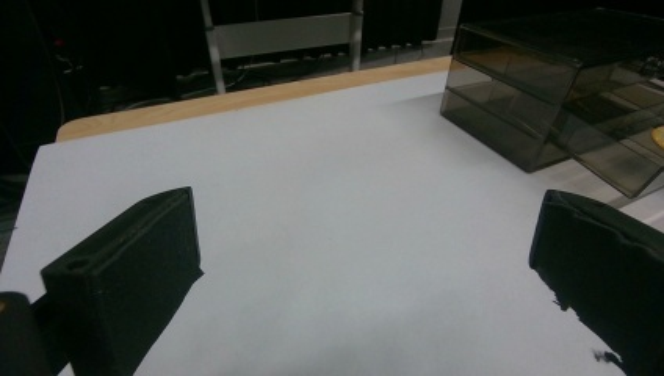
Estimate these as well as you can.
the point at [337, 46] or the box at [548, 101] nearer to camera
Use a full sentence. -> Looking at the point at [337, 46] and the box at [548, 101], what sits nearer the lens is the box at [548, 101].
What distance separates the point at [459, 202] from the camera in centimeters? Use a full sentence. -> The point at [459, 202] appears at a camera distance of 28.8 centimeters.
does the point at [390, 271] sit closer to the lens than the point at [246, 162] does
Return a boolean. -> true
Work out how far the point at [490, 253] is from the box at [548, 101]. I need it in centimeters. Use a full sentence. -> A straight line from the point at [490, 253] to the box at [548, 101] would be 14.5 centimeters long.
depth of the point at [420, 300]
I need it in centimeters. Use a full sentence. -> From the viewpoint of this photo, the point at [420, 300] is 21.5 centimeters away.
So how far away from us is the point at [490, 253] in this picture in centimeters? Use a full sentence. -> Relative to the camera, the point at [490, 253] sits at a depth of 24.5 centimeters.
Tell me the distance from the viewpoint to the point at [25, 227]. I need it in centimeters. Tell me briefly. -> The depth of the point at [25, 227] is 25.9 centimeters.
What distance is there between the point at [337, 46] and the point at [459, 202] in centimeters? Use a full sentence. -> Measured in 3D, the distance from the point at [337, 46] to the point at [459, 202] is 219.1 centimeters.
